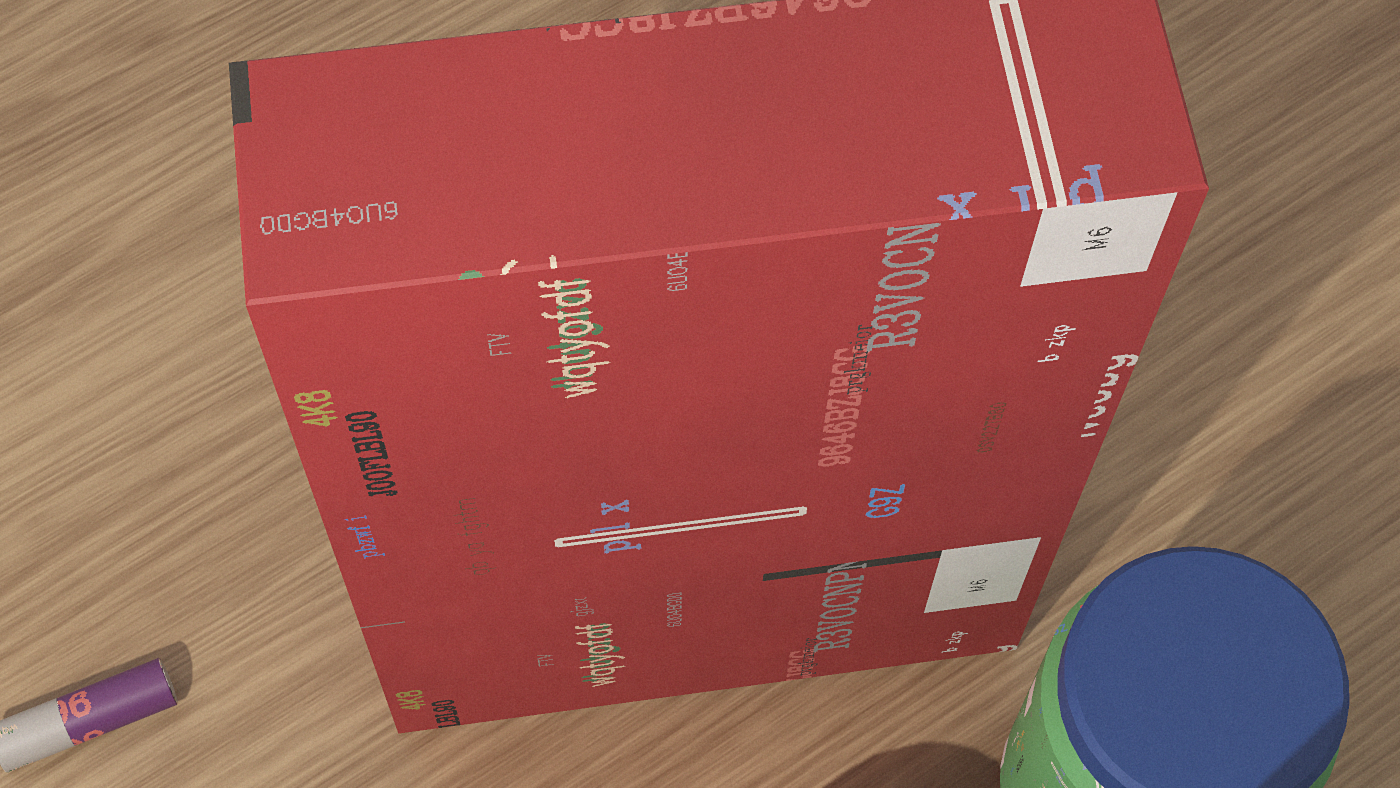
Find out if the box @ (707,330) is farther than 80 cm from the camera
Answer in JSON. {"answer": false}
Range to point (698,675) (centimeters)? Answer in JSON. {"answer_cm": 64.7}
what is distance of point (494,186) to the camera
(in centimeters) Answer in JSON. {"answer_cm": 42.8}
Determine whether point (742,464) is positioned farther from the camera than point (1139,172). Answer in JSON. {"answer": true}
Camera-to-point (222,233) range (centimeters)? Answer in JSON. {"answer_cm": 72.4}
